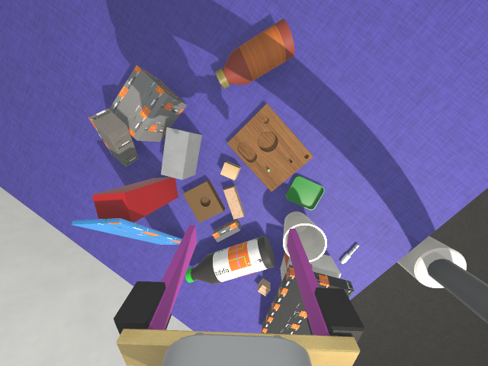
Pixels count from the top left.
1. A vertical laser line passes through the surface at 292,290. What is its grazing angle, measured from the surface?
72°.
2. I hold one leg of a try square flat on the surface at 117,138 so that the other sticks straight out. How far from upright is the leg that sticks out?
90°.
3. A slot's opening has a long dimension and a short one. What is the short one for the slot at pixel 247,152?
2.4 centimeters.
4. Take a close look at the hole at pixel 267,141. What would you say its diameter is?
3.9 centimeters.
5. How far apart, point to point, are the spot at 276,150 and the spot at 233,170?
9.2 centimeters.
